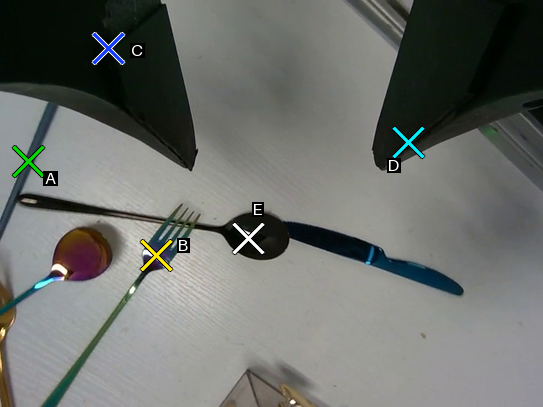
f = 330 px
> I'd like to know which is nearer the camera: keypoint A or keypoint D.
keypoint D
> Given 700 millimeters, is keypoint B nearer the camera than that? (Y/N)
Y
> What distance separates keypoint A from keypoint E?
180 millimeters
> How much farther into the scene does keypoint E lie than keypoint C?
204 millimeters
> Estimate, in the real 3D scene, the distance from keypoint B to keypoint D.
222 millimeters
